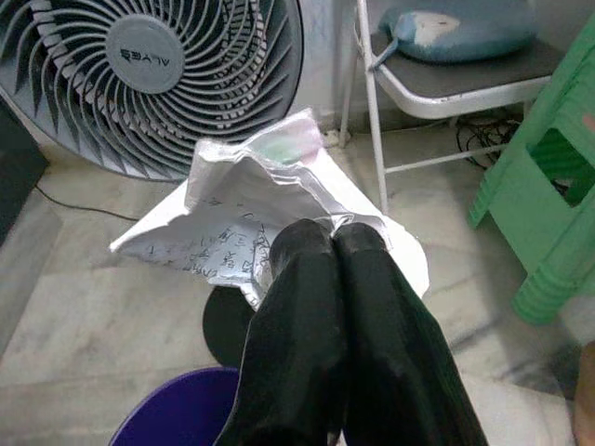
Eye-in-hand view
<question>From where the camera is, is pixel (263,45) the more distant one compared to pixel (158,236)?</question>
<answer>yes</answer>
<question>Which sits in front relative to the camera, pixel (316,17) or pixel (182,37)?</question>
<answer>Closer: pixel (182,37)</answer>
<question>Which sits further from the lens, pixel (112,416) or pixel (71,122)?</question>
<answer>Pixel (112,416) is further.</answer>
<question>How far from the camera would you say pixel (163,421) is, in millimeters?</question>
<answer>The depth is 506 mm.</answer>
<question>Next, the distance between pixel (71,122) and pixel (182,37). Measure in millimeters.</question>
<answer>Somewhere around 130 mm.</answer>
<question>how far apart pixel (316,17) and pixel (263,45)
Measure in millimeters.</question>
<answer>Straight line: 767 mm.</answer>
